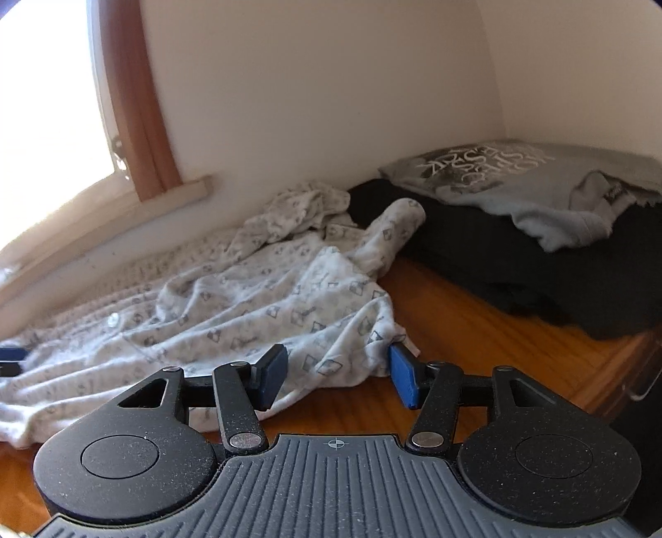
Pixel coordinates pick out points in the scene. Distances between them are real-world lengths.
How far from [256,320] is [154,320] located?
0.149 metres

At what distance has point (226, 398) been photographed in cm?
7.3

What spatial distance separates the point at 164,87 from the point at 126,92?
2.36 inches

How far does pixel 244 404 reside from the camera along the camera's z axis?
2.80 inches

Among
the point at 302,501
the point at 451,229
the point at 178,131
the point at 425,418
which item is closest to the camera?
the point at 302,501

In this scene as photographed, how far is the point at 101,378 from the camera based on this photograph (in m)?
0.178

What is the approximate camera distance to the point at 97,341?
0.247 metres

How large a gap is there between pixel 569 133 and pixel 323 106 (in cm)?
40.2

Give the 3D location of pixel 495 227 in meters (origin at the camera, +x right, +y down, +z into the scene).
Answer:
(0.124, -0.039, 0.219)

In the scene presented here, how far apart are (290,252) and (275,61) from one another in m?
0.291

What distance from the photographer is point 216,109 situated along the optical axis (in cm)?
36.6

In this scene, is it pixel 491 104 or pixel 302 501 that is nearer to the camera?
pixel 302 501

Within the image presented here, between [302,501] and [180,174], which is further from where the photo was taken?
[180,174]

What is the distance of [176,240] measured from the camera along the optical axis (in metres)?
0.419

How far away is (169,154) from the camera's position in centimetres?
36.7

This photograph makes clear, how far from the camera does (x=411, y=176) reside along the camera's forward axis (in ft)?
1.315

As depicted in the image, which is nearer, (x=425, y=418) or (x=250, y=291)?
(x=425, y=418)

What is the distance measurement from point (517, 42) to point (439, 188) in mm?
368

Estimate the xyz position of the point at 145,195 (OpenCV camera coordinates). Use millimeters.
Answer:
(-276, -119, 376)

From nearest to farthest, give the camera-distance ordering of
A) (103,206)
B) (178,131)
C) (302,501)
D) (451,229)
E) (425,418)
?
(302,501) → (425,418) → (451,229) → (178,131) → (103,206)

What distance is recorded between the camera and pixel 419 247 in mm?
260

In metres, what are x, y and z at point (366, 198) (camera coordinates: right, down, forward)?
(0.039, -0.104, 0.401)

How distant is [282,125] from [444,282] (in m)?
0.323
